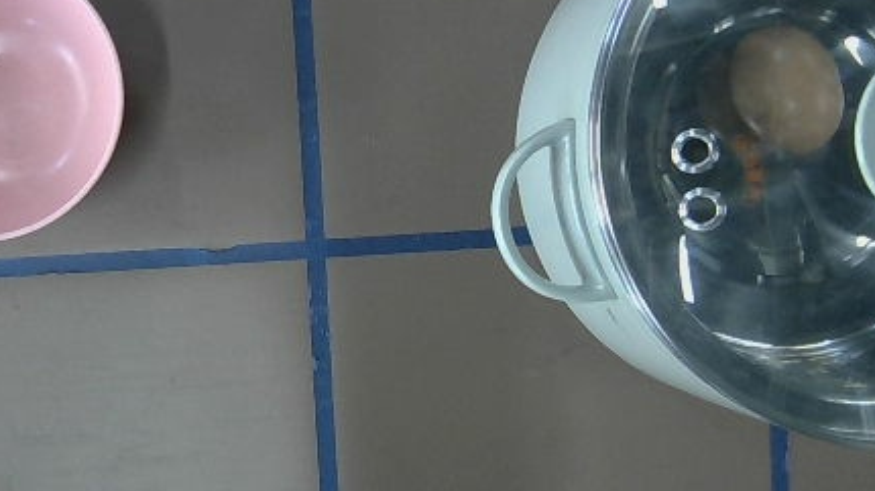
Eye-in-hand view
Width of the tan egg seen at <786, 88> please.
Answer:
approximately 0.058 m
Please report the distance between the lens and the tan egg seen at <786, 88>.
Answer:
approximately 0.411 m
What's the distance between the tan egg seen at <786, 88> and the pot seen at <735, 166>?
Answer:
approximately 0.039 m
